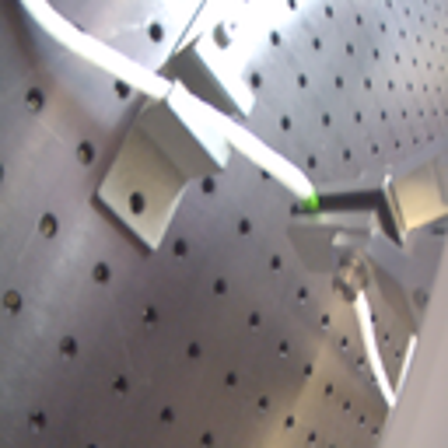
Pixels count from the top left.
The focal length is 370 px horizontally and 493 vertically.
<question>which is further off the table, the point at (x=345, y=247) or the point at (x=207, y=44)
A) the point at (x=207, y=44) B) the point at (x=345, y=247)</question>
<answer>B)</answer>
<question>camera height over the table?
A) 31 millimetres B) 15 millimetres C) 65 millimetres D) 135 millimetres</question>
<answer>D)</answer>
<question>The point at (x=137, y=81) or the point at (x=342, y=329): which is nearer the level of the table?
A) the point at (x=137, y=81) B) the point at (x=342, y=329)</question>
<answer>B)</answer>
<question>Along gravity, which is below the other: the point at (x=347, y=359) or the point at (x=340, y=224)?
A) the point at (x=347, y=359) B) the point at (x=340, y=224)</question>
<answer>A)</answer>
